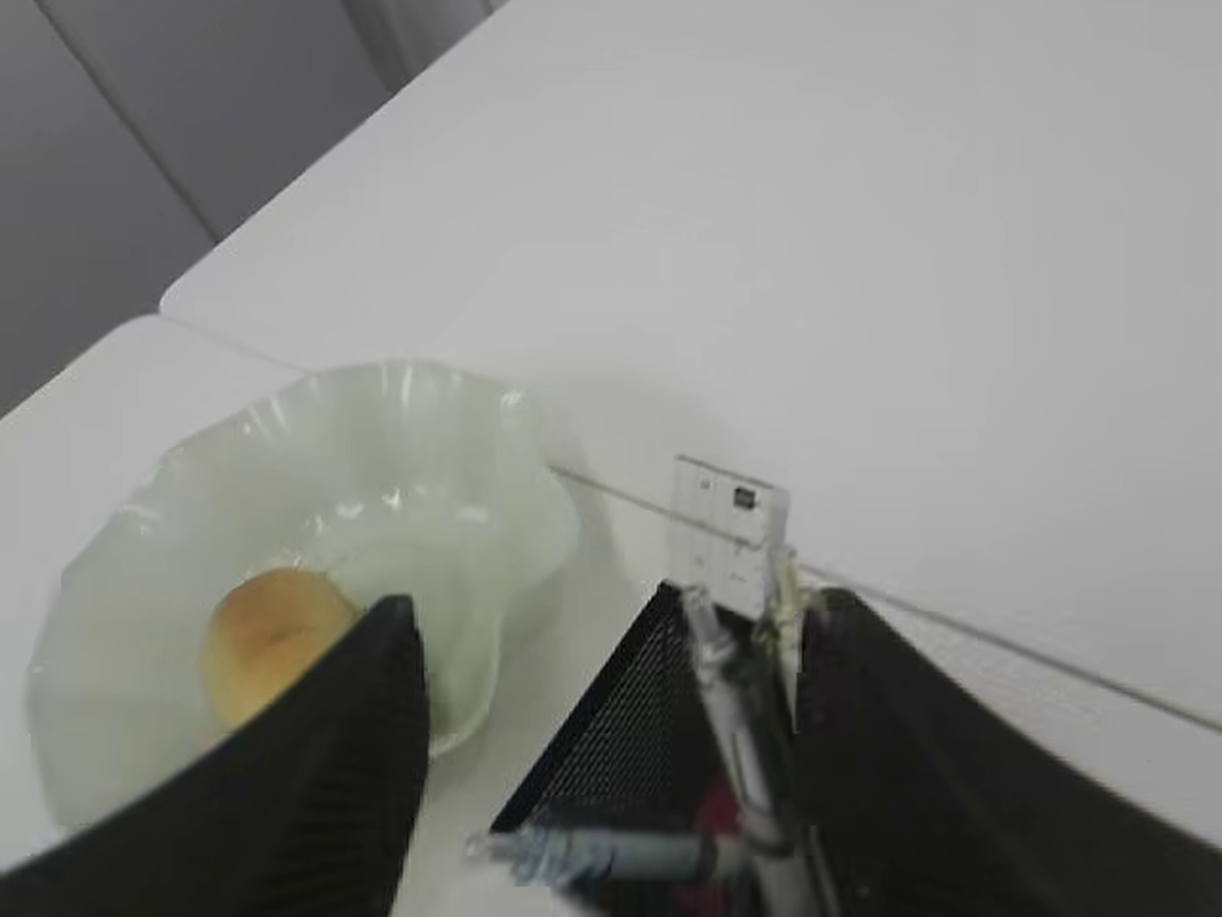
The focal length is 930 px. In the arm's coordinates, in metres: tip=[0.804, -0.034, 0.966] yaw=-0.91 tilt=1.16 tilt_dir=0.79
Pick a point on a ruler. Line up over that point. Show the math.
Ruler: at (726, 526)
Spot straight below the gripper: (757, 878)
Error right in the image ≈ 0.008 m (measured parallel to the ground, though from here the point appears left of the landing spot)
Error up in the image ≈ 0.061 m
Image right, in the arm's axes = (cos(yaw), sin(yaw)) = (cos(-0.91), sin(-0.91)) = (0.614, -0.790)
Image up, in the arm's axes = (-sin(yaw), cos(yaw)) = (0.790, 0.614)
Move = error right × image right + error up × image up = 0.008 × (0.614, -0.790) + 0.061 × (0.790, 0.614) = (0.053, 0.031) m
Goal = tip + move = (0.804, -0.034) + (0.053, 0.031) = (0.857, -0.003) m
Length of the move = √(0.053² + 0.031²) = 0.061 m
Lined up before the move (within 0.02 m)? 0.061 ≥ 0.02, so no
